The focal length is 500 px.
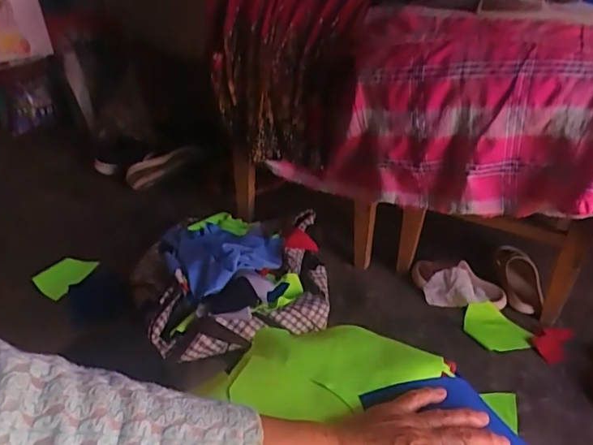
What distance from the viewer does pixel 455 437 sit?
420 millimetres

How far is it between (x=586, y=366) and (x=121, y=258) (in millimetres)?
1182

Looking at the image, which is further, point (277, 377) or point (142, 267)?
point (142, 267)

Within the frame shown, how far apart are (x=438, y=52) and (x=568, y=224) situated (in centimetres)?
43.8

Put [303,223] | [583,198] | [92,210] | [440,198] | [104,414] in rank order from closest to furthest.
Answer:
[104,414] < [583,198] < [440,198] < [303,223] < [92,210]

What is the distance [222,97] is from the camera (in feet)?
4.008

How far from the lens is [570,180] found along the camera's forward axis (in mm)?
769

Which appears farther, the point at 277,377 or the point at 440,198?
the point at 440,198

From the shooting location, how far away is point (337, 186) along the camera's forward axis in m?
1.073

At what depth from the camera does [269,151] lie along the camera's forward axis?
1.142 metres

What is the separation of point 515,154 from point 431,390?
1.642 feet

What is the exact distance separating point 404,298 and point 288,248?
288 mm

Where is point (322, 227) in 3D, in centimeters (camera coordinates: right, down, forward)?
(7.3, 1.5, 140.7)

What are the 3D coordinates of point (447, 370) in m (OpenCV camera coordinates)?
(0.151, 0.149, 0.498)

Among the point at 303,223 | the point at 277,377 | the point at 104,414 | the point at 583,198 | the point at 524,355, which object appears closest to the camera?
the point at 104,414

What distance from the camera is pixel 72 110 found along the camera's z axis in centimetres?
185.8

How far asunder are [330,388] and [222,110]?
3.015ft

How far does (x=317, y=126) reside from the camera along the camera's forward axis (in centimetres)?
106.8

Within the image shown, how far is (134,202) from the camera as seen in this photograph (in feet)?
4.996

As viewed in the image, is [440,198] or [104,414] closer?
[104,414]

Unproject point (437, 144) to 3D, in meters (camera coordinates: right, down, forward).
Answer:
(0.250, -0.138, 0.878)

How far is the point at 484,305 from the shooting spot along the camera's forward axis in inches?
44.19

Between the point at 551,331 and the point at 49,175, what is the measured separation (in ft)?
5.337
